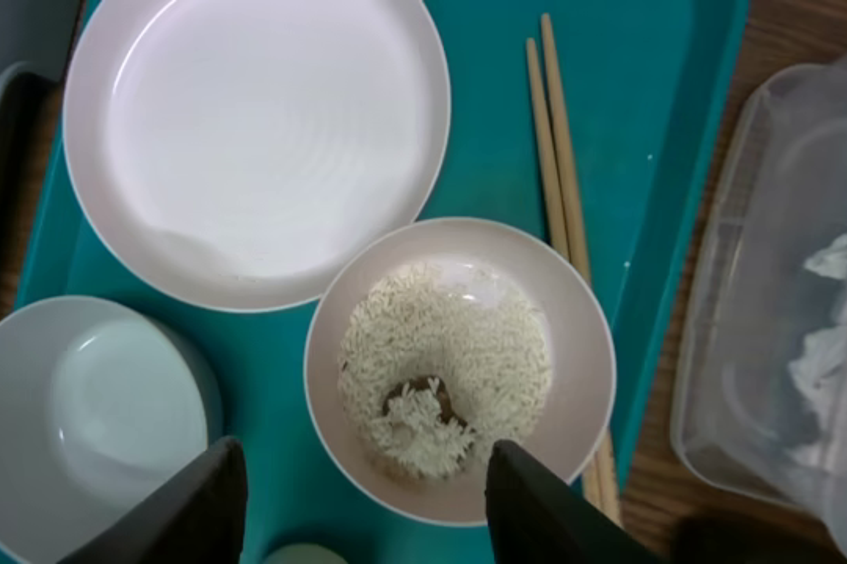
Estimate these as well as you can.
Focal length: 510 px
Q: Is the left half of the image free of the part of the teal tray @ (648, 49)?
A: Yes.
Q: Sliding the camera sideways to centre the white bowl @ (88, 406), which way should it move, right or left?
A: Left.
